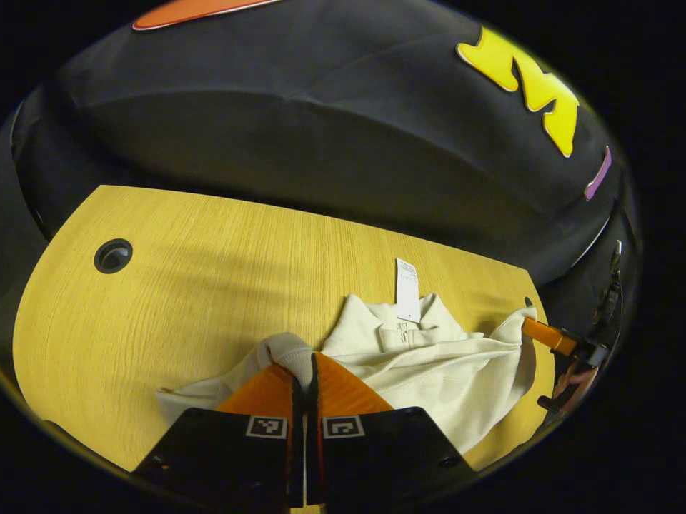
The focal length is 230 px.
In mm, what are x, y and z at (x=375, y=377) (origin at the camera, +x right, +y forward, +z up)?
(37, 198, -135)

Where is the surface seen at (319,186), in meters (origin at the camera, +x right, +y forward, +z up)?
(-0.031, 0.315, 0.116)

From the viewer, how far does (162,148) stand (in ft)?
0.672

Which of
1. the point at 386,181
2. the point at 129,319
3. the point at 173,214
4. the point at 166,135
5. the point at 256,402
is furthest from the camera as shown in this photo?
the point at 386,181

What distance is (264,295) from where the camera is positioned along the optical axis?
22.9cm

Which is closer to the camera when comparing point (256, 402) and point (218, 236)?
point (256, 402)

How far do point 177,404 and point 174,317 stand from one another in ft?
0.332

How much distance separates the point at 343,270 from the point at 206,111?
29.3 centimetres

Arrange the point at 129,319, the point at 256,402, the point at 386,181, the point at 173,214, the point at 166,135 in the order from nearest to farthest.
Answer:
the point at 256,402 < the point at 129,319 < the point at 166,135 < the point at 173,214 < the point at 386,181

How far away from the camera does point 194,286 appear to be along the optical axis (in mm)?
204

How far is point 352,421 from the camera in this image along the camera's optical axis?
6.3 centimetres

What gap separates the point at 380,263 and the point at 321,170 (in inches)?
6.78

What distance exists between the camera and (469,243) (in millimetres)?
463

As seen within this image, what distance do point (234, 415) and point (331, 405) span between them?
1.66 inches

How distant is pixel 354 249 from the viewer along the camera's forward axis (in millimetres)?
334

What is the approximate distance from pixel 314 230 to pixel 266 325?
0.177 m

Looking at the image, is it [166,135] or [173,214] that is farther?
[173,214]

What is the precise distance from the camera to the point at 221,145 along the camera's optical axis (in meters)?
0.229

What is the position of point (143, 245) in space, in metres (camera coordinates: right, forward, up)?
(-0.246, 0.204, 0.018)

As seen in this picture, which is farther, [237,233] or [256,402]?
[237,233]

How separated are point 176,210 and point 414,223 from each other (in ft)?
1.279

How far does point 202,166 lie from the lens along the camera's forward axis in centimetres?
25.1

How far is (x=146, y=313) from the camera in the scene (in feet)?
0.533
